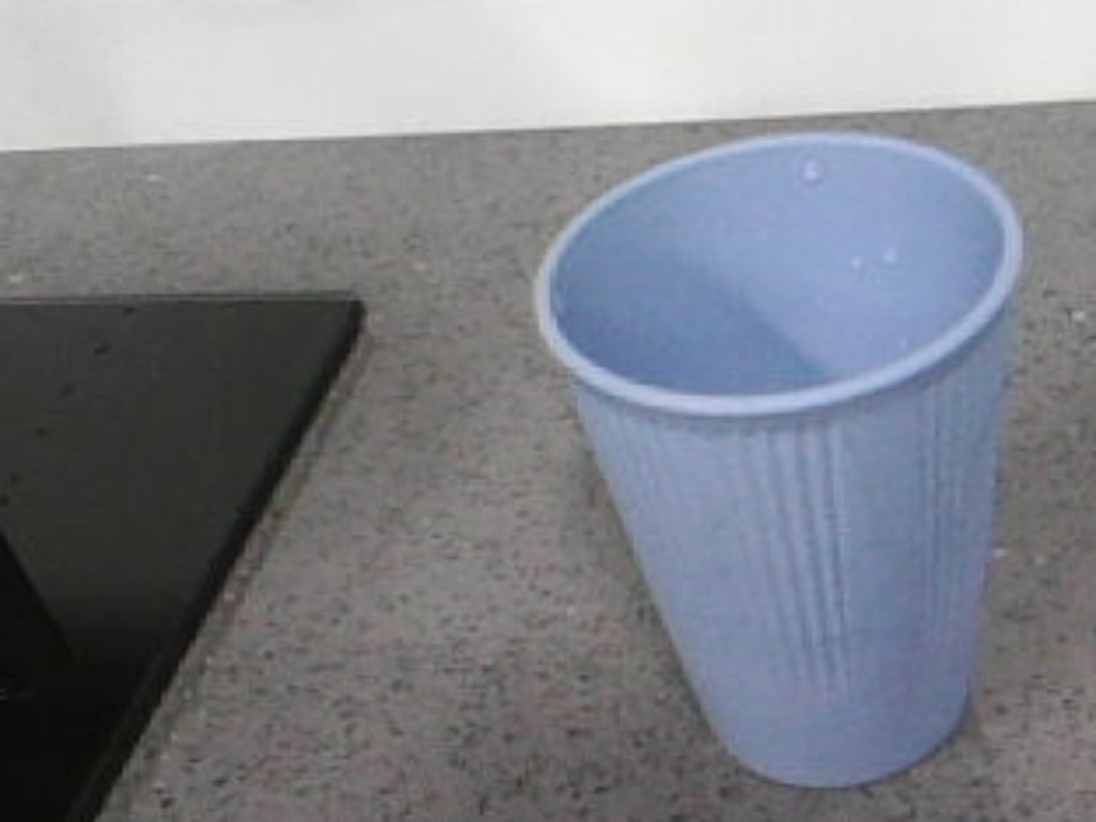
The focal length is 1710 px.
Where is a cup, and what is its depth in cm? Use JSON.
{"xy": [775, 313], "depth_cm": 33.0}
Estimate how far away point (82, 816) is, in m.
0.36
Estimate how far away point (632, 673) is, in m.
0.37
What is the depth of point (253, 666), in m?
0.39
